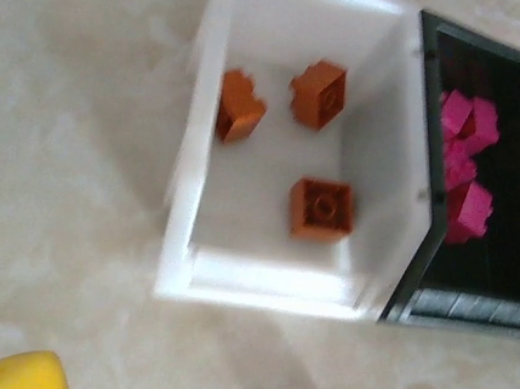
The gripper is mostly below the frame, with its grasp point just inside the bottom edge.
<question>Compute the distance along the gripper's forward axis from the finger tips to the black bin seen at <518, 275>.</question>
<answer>Roughly 197 mm.</answer>
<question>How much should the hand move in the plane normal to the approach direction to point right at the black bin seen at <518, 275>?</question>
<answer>Right 144 mm, down 109 mm.</answer>
